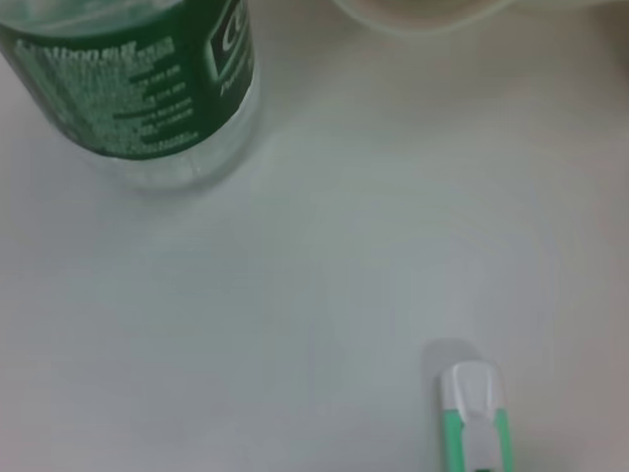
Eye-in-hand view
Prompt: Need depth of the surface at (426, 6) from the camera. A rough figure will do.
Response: Approximately 0.24 meters

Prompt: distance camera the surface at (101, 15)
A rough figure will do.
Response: Approximately 0.14 meters

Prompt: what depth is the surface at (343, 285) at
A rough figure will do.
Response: Approximately 0.21 meters

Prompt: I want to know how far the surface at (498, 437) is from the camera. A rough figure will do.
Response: Approximately 0.19 meters

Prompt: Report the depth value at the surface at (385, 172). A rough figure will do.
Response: Approximately 0.22 meters

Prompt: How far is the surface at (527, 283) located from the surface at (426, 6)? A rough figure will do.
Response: Approximately 0.09 meters

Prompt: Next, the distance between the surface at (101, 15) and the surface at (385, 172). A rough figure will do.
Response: Approximately 0.10 meters

